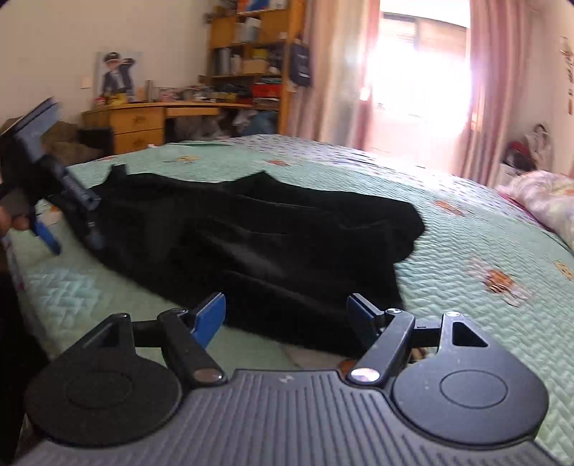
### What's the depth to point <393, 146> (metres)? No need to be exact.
2.3 meters from the camera.

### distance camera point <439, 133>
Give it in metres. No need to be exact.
Roughly 2.1 meters from the viewpoint.

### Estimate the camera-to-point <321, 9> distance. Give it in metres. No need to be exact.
Approximately 1.9 meters.

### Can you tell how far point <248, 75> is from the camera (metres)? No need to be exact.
2.2 meters from the camera.

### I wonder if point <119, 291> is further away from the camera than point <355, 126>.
No

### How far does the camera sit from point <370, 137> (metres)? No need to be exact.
Looks like 2.3 meters.

